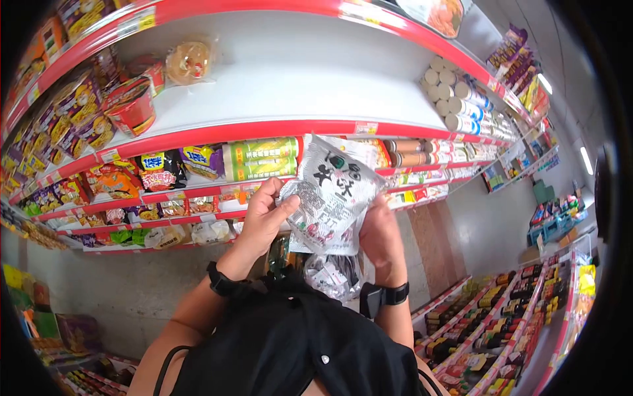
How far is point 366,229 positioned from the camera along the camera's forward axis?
0.335 m

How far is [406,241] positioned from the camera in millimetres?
1525

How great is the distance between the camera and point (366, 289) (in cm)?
29.3

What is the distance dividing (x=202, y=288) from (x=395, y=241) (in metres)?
0.314

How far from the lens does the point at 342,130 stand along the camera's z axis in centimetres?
73.2

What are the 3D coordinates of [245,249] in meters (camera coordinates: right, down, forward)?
(-0.082, 0.082, 0.280)

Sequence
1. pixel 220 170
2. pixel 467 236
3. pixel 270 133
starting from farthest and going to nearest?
pixel 467 236 → pixel 270 133 → pixel 220 170

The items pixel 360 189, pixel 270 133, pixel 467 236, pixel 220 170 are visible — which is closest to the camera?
pixel 360 189

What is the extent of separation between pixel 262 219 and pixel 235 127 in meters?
0.526

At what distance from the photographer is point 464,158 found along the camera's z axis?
3.147 feet

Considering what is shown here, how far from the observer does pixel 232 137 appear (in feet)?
2.246

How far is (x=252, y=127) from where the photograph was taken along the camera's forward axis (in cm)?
70.0

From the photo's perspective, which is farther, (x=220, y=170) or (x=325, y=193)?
(x=220, y=170)

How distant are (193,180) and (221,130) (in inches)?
8.16

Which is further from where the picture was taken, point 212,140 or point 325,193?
point 212,140

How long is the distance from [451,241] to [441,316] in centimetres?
80.1

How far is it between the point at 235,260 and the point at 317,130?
1.923ft

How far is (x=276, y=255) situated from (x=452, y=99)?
1076 mm

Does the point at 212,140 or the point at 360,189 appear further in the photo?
the point at 212,140

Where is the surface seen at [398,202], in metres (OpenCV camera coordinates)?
(0.782, 0.080, 1.512)

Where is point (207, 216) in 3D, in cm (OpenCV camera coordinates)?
(-56.0, 14.4, 111.5)

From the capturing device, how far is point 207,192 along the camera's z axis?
0.678 metres

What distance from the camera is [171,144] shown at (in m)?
0.640
